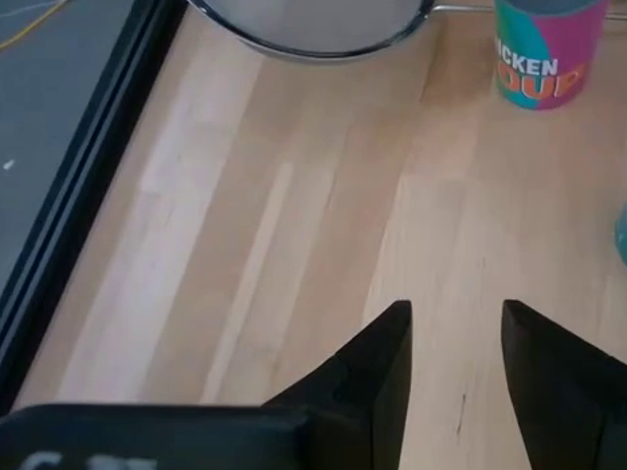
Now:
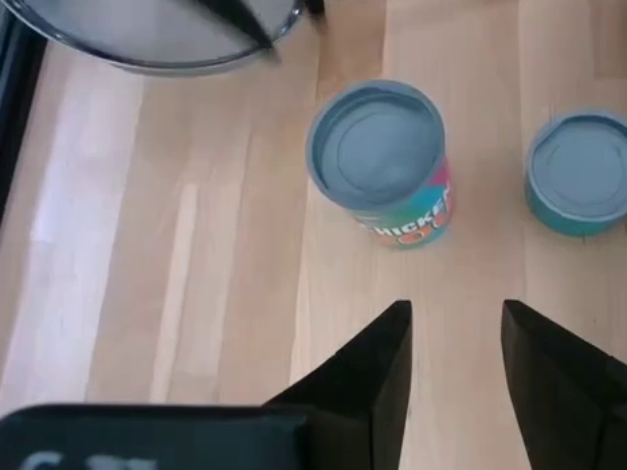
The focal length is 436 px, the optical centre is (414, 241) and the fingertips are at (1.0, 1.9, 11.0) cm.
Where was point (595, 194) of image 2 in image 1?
out of view
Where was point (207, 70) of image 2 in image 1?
[326, 61]
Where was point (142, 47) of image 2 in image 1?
[273, 30]
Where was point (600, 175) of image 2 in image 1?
out of view
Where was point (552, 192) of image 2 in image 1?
out of view
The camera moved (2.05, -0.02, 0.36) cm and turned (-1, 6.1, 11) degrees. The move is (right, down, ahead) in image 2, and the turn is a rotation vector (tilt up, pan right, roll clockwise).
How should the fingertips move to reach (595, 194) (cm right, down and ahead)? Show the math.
Same point in image 1: out of view, so can't triangulate
Depth by eye ≈ 23.2 cm
Right of the camera = (x − centre x) × depth ÷ focal length = (595 − 414) × 23.2 ÷ 436 = 9.6 cm
Down from the camera = (y − centre y) × depth ÷ focal length = (194 − 241) × 23.2 ÷ 436 = -2.5 cm
From the fingertips = (right, down, depth) − fingertips = (9.6, -2.5, 23.2) − (1.0, 1.9, 11.0) = (8.6, -4.4, 12.2) cm
Between the fingers? no
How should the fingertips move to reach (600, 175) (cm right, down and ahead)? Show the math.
Same point in image 1: out of view, so can't triangulate
Depth by eye ≈ 23.5 cm
Right of the camera = (x − centre x) × depth ÷ focal length = (600 − 414) × 23.5 ÷ 436 = 10.0 cm
Down from the camera = (y − centre y) × depth ÷ focal length = (175 − 241) × 23.5 ÷ 436 = -3.6 cm
From the fingertips = (right, down, depth) − fingertips = (10.0, -3.6, 23.5) − (1.0, 1.9, 11.0) = (9.0, -5.5, 12.5) cm
Between the fingers? no
